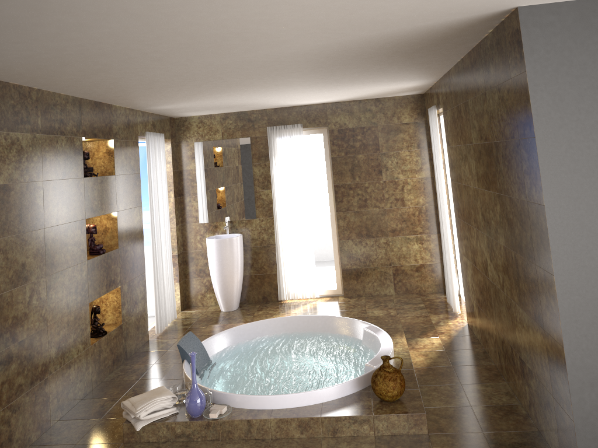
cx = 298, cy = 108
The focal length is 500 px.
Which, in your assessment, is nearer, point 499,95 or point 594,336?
point 594,336

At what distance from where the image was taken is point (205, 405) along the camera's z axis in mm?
3410

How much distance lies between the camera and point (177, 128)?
685 cm

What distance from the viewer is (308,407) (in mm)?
3385

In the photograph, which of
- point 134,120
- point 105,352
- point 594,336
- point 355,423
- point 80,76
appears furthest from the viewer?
point 134,120

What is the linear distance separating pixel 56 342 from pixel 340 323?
2.52m

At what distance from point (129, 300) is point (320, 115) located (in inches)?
123

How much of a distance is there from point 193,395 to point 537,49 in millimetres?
3074

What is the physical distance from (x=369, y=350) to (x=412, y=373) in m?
0.69

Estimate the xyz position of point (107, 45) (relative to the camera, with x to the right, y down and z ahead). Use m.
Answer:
(-1.07, -0.35, 2.81)

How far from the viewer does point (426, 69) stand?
4590mm

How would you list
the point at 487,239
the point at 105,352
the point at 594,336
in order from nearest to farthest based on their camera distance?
the point at 594,336
the point at 487,239
the point at 105,352

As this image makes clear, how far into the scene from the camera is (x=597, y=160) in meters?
2.62

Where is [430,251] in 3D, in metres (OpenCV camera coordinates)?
(1.65, 1.80, 6.33)

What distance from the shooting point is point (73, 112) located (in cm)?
438

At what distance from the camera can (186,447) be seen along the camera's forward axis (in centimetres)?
325

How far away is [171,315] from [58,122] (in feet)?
9.89

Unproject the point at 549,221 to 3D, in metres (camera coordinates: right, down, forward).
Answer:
(1.30, 0.59, 2.62)

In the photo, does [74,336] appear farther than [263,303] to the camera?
No

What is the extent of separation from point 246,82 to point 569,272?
9.35ft

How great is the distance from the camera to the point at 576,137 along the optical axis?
2647 millimetres

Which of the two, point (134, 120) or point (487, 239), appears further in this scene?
point (134, 120)

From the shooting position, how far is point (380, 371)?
11.1ft
